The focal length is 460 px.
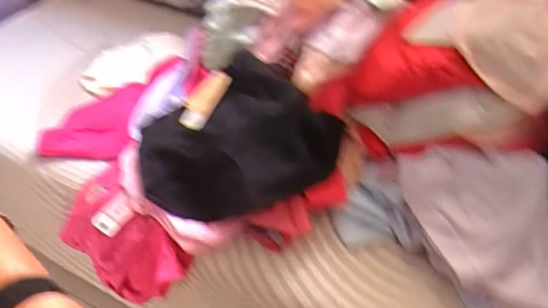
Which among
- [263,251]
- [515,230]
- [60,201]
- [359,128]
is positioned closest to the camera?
[515,230]

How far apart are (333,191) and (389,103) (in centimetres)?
13.2

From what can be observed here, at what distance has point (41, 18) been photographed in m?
0.968

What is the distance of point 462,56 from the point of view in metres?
0.529

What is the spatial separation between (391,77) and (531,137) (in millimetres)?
173

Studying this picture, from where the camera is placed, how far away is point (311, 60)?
62.3 centimetres

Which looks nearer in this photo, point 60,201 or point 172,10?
point 60,201

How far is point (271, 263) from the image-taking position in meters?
0.542

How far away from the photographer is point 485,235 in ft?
1.623

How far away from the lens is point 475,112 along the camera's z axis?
0.520 meters

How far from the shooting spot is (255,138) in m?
0.585

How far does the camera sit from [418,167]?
0.562 metres

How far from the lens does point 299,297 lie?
0.529m

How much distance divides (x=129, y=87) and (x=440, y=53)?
520 mm

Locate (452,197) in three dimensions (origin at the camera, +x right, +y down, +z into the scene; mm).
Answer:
(203, 49, 526)

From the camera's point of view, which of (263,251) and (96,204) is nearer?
(263,251)

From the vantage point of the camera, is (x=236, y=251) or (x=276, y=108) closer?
(x=236, y=251)

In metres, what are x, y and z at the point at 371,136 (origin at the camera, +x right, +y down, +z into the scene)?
(0.128, -0.023, 0.607)

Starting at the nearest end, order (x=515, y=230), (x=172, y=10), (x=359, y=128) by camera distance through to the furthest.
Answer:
(x=515, y=230) → (x=359, y=128) → (x=172, y=10)

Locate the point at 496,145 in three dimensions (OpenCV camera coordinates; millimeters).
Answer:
(259, -9, 538)

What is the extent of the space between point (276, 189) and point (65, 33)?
654mm

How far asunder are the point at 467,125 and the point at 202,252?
346mm

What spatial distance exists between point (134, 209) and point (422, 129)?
38.2cm
